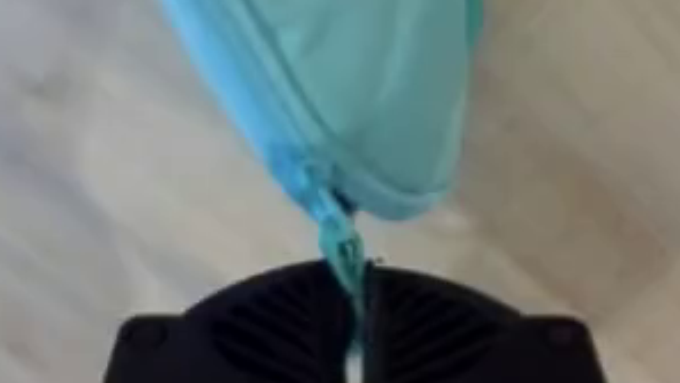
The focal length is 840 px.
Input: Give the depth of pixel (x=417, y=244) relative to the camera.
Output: 13 inches.
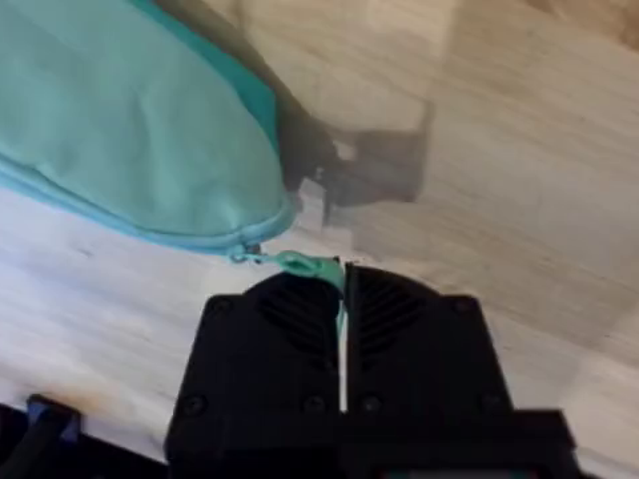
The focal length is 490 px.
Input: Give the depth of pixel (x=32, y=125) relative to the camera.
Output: 7 inches.
